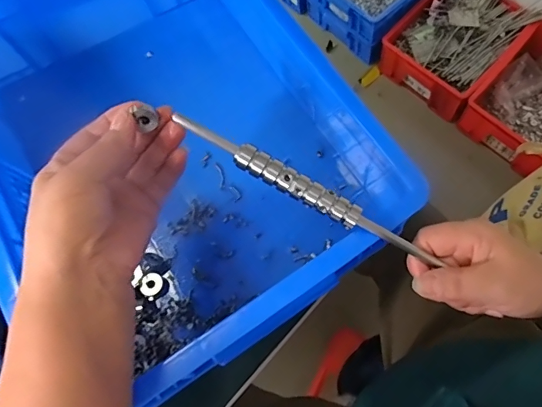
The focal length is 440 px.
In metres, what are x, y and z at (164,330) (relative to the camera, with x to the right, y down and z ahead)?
(-0.091, 0.111, 0.428)

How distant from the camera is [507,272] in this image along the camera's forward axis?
0.971 ft

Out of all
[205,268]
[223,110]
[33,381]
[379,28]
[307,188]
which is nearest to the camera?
[33,381]

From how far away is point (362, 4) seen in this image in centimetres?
125.2

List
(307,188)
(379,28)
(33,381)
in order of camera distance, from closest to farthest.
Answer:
(33,381) < (307,188) < (379,28)

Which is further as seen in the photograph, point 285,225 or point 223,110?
point 223,110

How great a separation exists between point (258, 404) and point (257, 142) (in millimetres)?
375

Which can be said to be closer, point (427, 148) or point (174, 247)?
point (174, 247)

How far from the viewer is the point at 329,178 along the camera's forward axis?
45.1cm

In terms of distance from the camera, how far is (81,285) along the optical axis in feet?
0.942

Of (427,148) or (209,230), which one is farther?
(427,148)

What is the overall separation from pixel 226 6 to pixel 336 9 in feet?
3.025

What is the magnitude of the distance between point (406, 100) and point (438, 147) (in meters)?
0.176

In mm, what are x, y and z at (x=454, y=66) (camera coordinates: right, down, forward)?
(537, -402, 1207)

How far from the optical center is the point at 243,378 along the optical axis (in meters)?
0.415

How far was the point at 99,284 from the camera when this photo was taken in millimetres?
293

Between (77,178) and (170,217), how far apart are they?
177 millimetres

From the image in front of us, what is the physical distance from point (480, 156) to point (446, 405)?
1.142 m

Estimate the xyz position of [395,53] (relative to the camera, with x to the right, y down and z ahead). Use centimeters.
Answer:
(37.1, -44.7, 125.0)

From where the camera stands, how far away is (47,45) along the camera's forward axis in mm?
519

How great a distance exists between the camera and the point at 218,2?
1.746 feet

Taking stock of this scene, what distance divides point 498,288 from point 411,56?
1.122m

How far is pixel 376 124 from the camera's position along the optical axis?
364 mm
